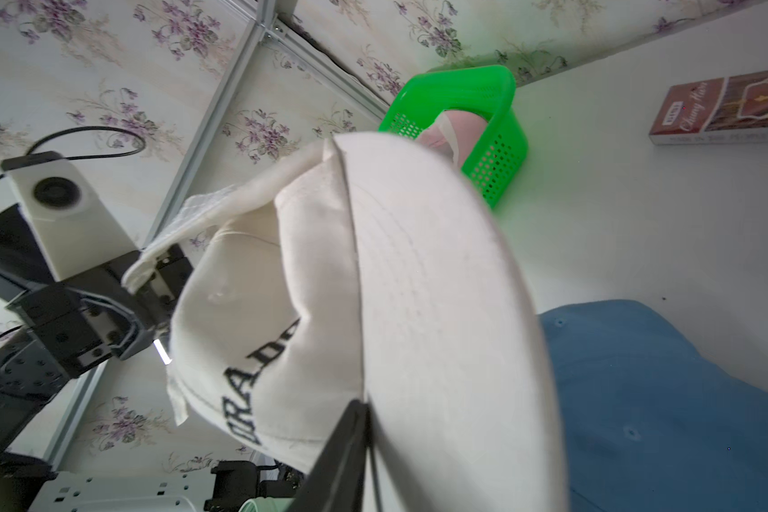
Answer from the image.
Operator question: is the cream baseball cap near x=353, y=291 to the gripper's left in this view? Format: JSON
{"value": true}

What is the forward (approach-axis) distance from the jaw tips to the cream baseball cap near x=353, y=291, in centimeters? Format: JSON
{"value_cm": 2.2}

